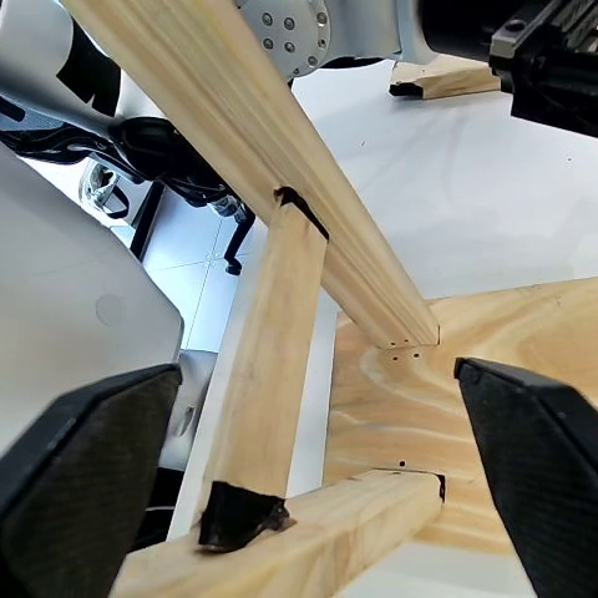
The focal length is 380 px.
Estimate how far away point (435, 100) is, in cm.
32.8
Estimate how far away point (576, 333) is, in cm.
18.9
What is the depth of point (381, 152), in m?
0.335
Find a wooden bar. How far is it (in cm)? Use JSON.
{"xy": [192, 52], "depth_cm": 10.8}
